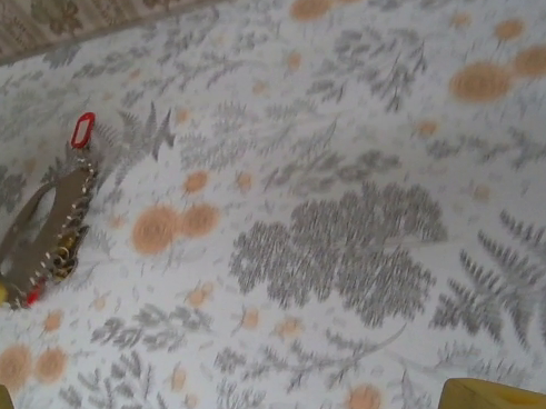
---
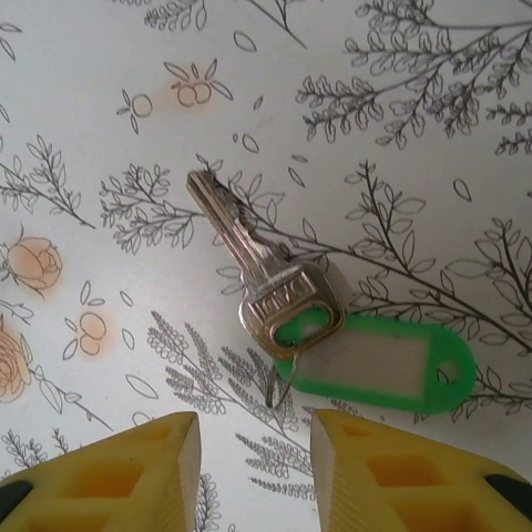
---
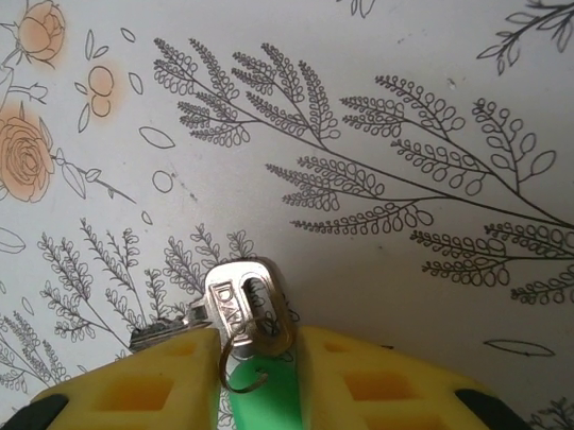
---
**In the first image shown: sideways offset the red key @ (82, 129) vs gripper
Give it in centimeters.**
left 14.8

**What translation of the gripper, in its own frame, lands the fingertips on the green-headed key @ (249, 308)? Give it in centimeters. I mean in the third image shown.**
left 0.2, up 0.3, forward 0.9

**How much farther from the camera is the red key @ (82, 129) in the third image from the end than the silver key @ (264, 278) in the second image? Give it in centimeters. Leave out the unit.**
35.7

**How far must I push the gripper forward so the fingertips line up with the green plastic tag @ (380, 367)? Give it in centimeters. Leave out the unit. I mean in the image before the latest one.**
1.7

